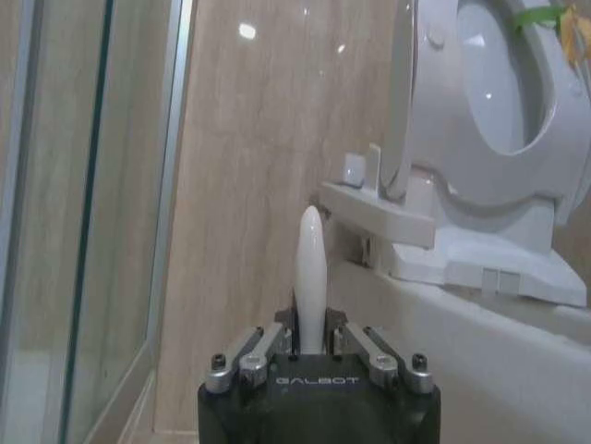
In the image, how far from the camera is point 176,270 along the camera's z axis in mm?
794

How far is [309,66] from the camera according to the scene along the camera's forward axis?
84.9 cm

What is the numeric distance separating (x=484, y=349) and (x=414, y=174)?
27.1cm

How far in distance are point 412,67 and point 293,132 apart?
1.317ft

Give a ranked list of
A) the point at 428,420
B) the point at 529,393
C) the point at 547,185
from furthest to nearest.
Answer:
the point at 547,185 → the point at 529,393 → the point at 428,420

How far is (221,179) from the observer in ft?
2.683

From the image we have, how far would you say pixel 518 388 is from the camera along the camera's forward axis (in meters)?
0.283

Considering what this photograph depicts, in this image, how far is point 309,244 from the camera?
0.193 meters

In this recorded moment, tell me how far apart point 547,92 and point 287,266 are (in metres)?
0.642

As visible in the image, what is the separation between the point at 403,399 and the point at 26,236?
34.3 cm

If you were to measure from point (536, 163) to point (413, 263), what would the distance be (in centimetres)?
31.2

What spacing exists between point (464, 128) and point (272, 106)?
1.623ft

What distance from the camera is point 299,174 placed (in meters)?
0.842

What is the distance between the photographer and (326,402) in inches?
4.49

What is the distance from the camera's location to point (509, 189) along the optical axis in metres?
0.554

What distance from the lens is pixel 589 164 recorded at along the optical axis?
563 millimetres

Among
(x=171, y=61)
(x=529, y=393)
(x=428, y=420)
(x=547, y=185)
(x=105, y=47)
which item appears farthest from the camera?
(x=171, y=61)

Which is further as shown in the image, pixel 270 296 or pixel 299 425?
pixel 270 296

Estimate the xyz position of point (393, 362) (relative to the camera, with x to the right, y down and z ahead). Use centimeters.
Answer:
(4.1, 4.3, 12.6)

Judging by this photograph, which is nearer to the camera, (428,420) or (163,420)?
(428,420)

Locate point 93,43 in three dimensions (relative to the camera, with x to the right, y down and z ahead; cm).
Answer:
(-23.1, -15.7, 34.0)

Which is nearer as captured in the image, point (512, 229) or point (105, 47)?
point (105, 47)

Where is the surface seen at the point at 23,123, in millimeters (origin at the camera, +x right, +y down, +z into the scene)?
(-246, -70, 270)
